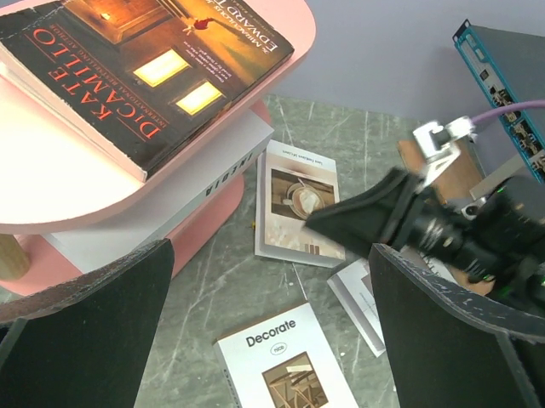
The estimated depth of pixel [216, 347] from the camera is 52.2 cm.
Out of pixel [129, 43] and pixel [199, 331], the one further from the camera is pixel [199, 331].
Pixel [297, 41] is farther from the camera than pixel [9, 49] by 14.3 cm.
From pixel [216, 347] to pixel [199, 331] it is 4.7 cm.
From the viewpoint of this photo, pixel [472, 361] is 6.8 cm away.
